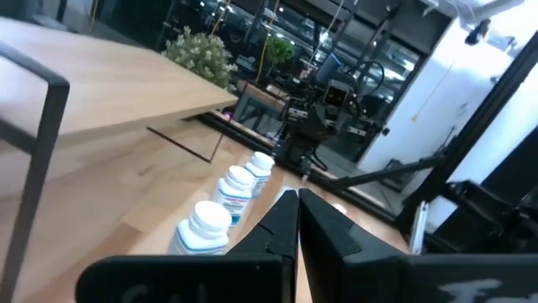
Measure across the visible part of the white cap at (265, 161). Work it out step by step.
Actual size: about 3.8 cm
Edges: (253, 157), (273, 165)
Size in the image = sqrt((273 - 253)^2 + (165 - 157)^2) = 22 px
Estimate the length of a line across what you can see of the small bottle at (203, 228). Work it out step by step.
Actual size: about 5.2 cm
Edges: (176, 228), (229, 228)
Size in the image = 229 - 176 = 53 px
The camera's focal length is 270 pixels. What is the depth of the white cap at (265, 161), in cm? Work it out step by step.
Depth = focal length * actual size / size in the image = 270 * 3.8 / 22 = 46.6 cm
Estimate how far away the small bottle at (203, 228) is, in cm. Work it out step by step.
Depth = focal length * actual size / size in the image = 270 * 5.2 / 53 = 26.5 cm
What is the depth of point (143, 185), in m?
0.40
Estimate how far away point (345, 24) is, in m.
4.03
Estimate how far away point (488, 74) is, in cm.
398.4
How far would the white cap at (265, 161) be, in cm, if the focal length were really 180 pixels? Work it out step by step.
Depth = focal length * actual size / size in the image = 180 * 3.8 / 22 = 31.1 cm
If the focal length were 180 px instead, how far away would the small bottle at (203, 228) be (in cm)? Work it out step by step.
Depth = focal length * actual size / size in the image = 180 * 5.2 / 53 = 17.7 cm
